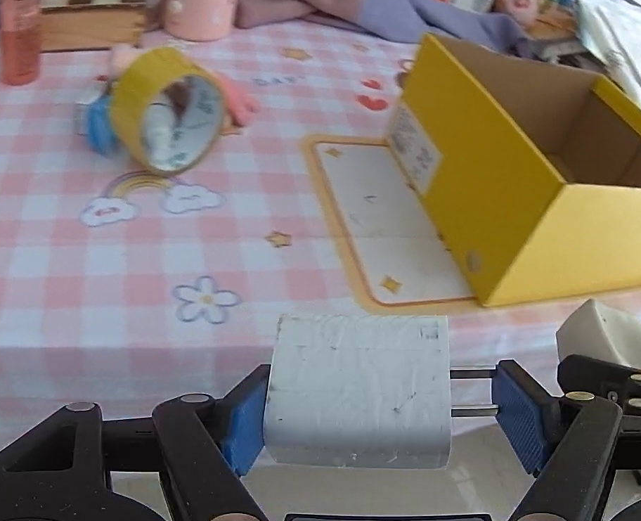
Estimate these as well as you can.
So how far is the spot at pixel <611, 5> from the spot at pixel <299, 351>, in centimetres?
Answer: 91.9 cm
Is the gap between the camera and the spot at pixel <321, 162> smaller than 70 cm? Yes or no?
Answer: yes
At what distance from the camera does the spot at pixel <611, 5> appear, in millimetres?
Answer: 741 mm
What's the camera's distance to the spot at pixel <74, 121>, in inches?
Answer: 16.3 in
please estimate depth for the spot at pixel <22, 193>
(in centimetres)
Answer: 34.2 cm
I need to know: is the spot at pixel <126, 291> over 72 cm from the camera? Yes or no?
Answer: no
